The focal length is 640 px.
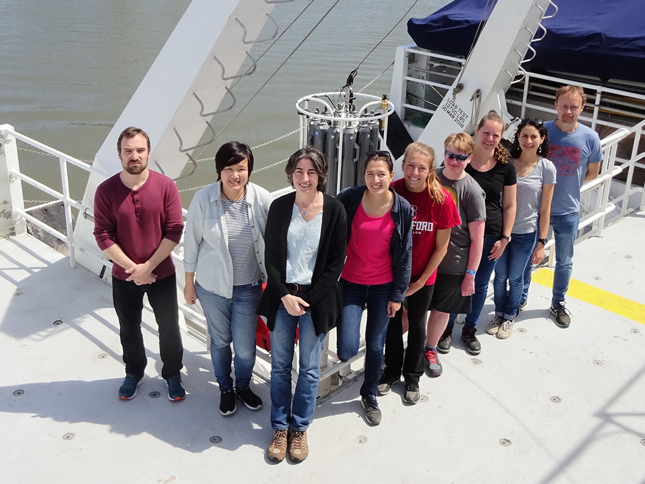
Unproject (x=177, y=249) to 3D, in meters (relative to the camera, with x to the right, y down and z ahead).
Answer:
(-0.95, 0.05, 4.18)

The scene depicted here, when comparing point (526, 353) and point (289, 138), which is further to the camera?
point (289, 138)

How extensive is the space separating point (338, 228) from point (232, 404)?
1087 millimetres

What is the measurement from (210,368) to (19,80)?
1468 centimetres

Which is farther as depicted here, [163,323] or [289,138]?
[289,138]

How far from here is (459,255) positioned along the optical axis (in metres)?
3.32

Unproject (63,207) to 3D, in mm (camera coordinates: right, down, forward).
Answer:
(-2485, -331, 6134)

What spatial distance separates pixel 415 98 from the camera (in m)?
9.52

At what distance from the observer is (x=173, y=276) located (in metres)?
3.23

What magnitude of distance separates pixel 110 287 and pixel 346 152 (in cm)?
276

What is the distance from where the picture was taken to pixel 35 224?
15.7 feet

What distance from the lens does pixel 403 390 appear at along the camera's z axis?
3.42m

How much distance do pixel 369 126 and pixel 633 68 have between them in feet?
9.93

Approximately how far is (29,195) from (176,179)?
8.28 meters

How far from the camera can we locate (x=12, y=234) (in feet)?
16.7

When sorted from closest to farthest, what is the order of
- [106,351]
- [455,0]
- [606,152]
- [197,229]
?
1. [197,229]
2. [106,351]
3. [606,152]
4. [455,0]

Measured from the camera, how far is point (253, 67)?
3576 millimetres

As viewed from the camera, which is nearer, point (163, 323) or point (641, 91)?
point (163, 323)

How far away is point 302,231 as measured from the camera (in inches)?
108

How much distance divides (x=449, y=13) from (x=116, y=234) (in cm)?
672

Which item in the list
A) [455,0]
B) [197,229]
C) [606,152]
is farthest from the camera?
[455,0]

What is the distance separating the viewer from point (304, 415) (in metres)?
2.94

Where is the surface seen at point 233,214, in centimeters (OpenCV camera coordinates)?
(-40, -12, 287)
